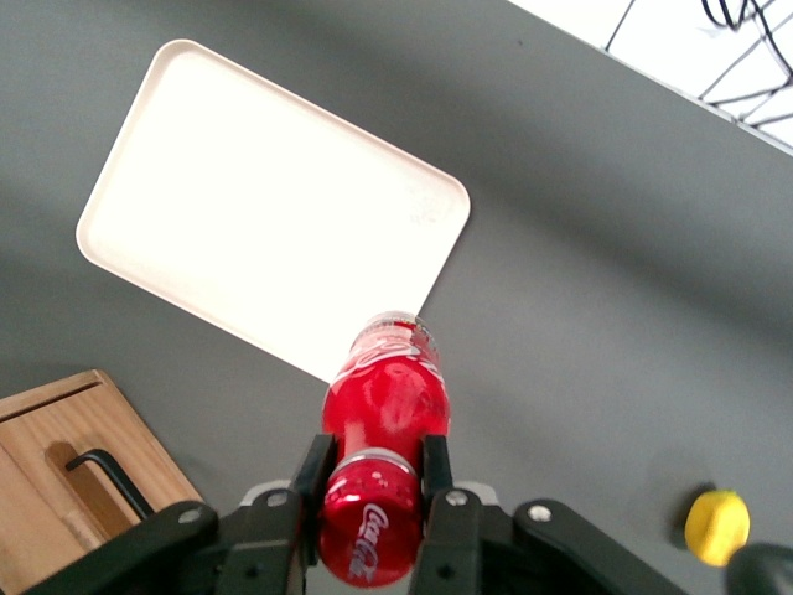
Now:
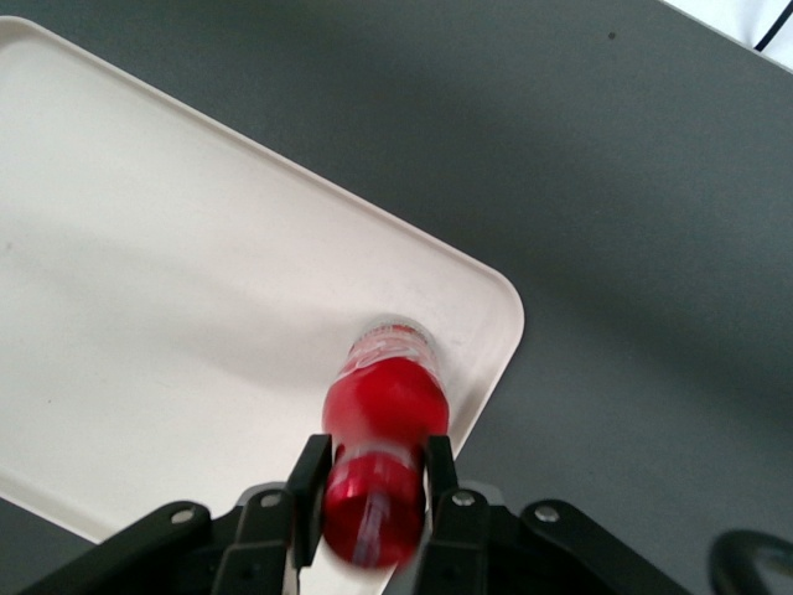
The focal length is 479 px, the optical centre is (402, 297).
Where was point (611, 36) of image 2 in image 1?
[520, 43]
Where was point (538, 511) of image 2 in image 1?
on the gripper
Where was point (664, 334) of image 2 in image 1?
[552, 216]
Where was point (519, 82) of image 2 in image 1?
[467, 71]
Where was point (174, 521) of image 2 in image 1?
on the gripper
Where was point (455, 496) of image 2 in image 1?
on the gripper
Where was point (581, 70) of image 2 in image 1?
[503, 63]
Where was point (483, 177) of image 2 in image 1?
[446, 126]
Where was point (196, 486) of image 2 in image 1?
[284, 304]
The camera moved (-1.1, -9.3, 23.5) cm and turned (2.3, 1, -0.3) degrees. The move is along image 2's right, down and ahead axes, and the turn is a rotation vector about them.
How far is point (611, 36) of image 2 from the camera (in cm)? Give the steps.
In image 1: (520, 43)
Lens distortion: small
With the camera's turn undone = (520, 43) rotated by (-2.3, -1, 0.3) degrees = (510, 69)
Parallax in x = 510 - 611 = -101 px
Pixels from centre = 510 - 402 = 108 px
Depth = (focal length * move right - pixels from centre * move ahead) / parallax = (479 * (-1.1) - 108 * 23.5) / (-101) = (-526.9 - 2538) / (-101) = -3064.9 / (-101) = 30.3 cm
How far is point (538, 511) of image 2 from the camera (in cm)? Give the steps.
In image 1: it moves with the camera, so can't triangulate
Depth: about 10.3 cm
